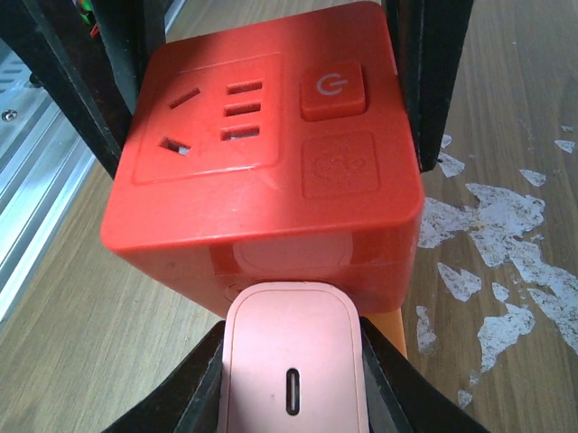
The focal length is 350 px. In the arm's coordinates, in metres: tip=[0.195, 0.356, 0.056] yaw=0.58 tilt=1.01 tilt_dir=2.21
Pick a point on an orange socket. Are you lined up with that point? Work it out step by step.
Orange socket: pixel (267, 169)
Where the gripper would land if it went straight down: (292, 339)
Offset right in the image ≈ 0.001 m
Offset up in the image ≈ 0.018 m
Image right, in the arm's axes = (cos(yaw), sin(yaw)) = (cos(0.58), sin(0.58)) = (0.836, 0.548)
Image up, in the arm's axes = (-sin(yaw), cos(yaw)) = (-0.548, 0.836)
Move = offset right × image right + offset up × image up = 0.001 × (0.836, 0.548) + 0.018 × (-0.548, 0.836) = (-0.009, 0.016) m
New position = tip + move = (0.195, 0.356) + (-0.009, 0.016) = (0.186, 0.372) m
Length of the move = √((-0.009)² + 0.016²) = 0.018 m
Lined up (within 0.02 m)? 0.018 < 0.02, so yes
